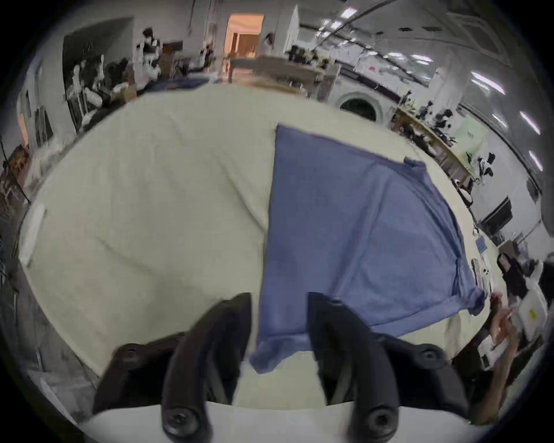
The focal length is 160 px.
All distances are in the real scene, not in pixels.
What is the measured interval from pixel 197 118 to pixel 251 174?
0.878 ft

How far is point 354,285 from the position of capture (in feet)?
0.635

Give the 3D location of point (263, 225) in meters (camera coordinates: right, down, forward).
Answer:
(-0.018, 0.005, 0.213)

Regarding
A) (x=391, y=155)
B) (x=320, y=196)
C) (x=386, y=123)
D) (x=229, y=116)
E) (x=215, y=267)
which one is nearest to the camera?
(x=215, y=267)

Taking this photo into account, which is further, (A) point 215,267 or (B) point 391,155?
(B) point 391,155

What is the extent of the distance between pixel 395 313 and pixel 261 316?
0.651ft

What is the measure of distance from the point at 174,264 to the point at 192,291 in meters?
0.037

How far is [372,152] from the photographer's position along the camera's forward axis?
1.447 ft

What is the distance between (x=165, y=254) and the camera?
162 millimetres

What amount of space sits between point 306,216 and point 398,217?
0.699 feet

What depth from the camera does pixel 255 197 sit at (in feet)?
0.769

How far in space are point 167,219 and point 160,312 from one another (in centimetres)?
11.5

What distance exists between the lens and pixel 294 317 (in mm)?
163

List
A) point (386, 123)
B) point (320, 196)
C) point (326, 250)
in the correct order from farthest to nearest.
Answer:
1. point (386, 123)
2. point (320, 196)
3. point (326, 250)

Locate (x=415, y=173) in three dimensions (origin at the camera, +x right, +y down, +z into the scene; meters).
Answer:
(0.446, -0.156, 0.391)

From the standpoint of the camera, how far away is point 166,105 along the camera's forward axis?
37.8cm

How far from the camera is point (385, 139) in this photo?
1.951 ft

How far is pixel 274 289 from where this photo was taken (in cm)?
17.6

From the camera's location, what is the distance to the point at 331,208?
256 millimetres

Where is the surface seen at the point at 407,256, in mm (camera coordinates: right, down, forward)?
(237, 62, 233)

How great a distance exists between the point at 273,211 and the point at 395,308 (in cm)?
23.8

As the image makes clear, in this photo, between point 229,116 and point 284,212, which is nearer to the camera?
point 284,212

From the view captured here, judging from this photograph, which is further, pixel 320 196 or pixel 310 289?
pixel 320 196
